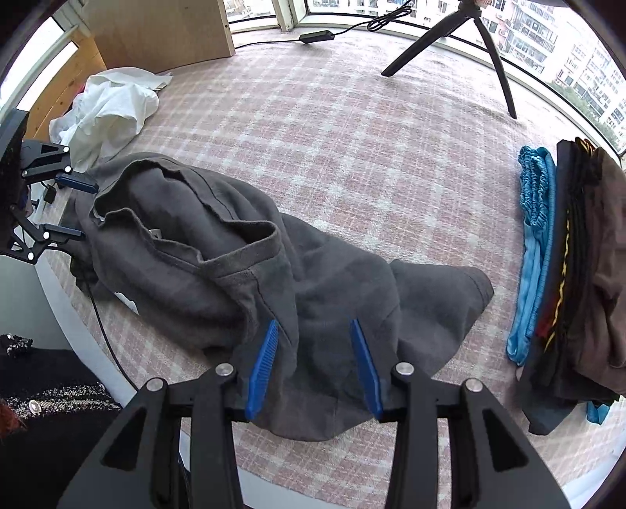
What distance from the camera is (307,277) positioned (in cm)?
18.2

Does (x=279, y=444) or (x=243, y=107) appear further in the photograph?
(x=243, y=107)

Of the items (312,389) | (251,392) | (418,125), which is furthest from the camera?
(418,125)

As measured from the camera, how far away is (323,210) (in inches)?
8.85

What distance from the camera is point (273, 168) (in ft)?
0.800

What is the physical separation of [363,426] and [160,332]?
0.230m

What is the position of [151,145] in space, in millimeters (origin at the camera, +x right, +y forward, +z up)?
(-263, 296, 190)

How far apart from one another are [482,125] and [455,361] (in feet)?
0.957

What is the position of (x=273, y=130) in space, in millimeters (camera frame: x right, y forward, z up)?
(-47, 257, 157)

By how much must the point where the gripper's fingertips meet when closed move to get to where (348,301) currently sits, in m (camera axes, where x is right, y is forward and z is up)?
(0.024, 0.042, 0.009)

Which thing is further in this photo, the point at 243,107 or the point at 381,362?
the point at 243,107

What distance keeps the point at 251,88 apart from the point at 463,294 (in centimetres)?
37.5

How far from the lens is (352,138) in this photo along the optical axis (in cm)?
24.0

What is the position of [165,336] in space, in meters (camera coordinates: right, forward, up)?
(-0.162, 0.222, -0.082)

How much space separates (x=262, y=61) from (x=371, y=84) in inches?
7.96

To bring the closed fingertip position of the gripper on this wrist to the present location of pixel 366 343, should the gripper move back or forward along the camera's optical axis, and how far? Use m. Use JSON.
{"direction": "back", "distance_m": 0.035}

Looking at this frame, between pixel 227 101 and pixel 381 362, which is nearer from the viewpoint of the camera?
pixel 381 362

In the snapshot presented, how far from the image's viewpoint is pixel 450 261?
198mm

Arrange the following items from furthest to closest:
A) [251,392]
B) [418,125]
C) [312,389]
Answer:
[418,125] → [312,389] → [251,392]

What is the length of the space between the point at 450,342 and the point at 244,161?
0.271m

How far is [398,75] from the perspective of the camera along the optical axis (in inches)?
10.17

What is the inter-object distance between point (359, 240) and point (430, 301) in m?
0.083

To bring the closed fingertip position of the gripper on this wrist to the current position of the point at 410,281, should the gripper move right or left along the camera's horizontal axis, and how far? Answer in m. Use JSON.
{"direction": "right", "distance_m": 0.073}

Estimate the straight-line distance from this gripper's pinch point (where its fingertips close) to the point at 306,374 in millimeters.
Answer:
62

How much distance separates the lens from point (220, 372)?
7.3 centimetres

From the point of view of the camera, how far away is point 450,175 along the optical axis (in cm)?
21.5

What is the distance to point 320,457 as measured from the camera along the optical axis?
0.174m
